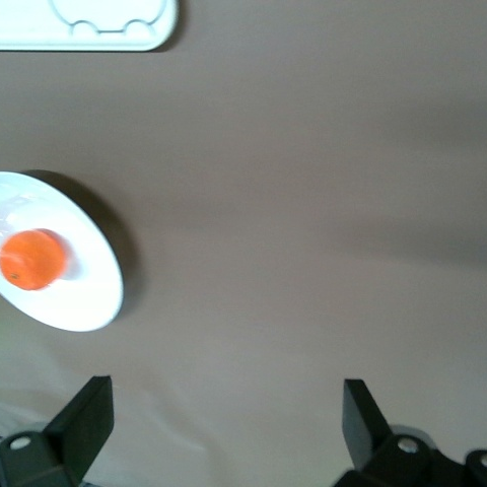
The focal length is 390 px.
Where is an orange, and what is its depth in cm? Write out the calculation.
Location: (32, 258)
Edges: (15, 234), (48, 283)
Apparent size = √((48 - 15)² + (283 - 234)²) = 59 px
True size ≈ 6.9 cm
Depth = focal length × true size / apparent size = 390 × 6.9 / 59 = 45.6 cm
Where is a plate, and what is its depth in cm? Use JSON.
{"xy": [3, 205], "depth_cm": 46.6}
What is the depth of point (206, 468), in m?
0.65
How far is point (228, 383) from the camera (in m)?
0.53
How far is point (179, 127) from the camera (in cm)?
37.5
